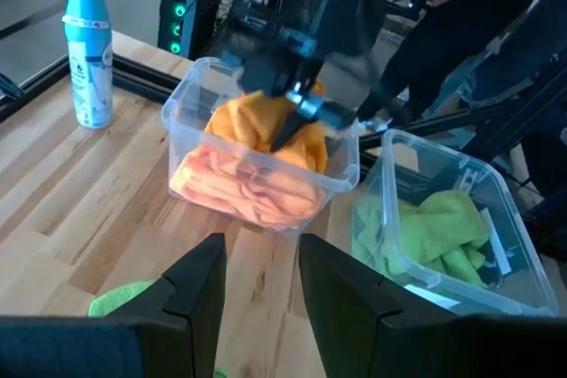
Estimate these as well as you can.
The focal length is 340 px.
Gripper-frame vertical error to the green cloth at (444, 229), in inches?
5in down
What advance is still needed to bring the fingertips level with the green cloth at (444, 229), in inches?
around 12in
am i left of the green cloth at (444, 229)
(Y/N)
Y
